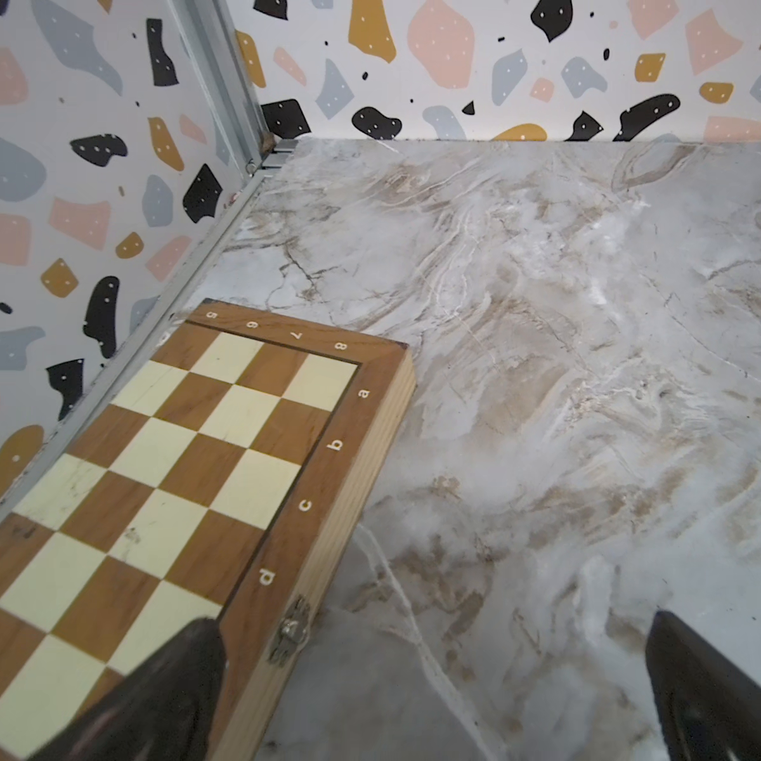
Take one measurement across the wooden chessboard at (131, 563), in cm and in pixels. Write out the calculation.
Actual size ≈ 12.7 cm
Edge pixels: (40, 479), (277, 696)
Apparent size = √((277 − 40)² + (696 − 479)²) = 321 px
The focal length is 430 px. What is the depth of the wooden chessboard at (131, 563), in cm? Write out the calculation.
Distance from the camera = focal length × actual size / apparent size = 430 × 12.7 / 321 = 17.0 cm
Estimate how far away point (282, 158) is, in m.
0.403
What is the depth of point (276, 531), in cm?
15.5
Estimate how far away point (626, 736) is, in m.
0.138
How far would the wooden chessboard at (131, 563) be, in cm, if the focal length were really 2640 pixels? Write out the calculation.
Distance from the camera = focal length × actual size / apparent size = 2640 × 12.7 / 321 = 104.4 cm
